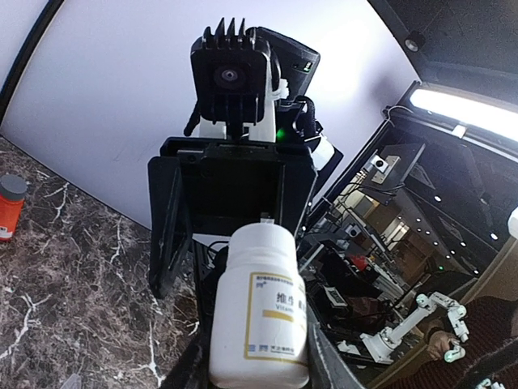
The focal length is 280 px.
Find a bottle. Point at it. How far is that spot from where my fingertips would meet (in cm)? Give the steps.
Where the fingertips would meet: pixel (259, 343), depth ~ 9.2 cm
Bottle: pixel (259, 312), depth ~ 8.1 cm
Ahead = object depth - fingertip depth = 8.1 - 9.2 = -1.1 cm
Right of the fingertips ~ 0.0 cm
Down from the fingertips ~ -1.8 cm
Distance = sqrt(ahead**2 + right**2 + down**2) = sqrt((-1.1)**2 + 0.0**2 + (-1.8)**2) = 2.1 cm
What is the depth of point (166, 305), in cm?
54.4
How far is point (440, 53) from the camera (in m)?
2.31
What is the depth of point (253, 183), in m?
0.18
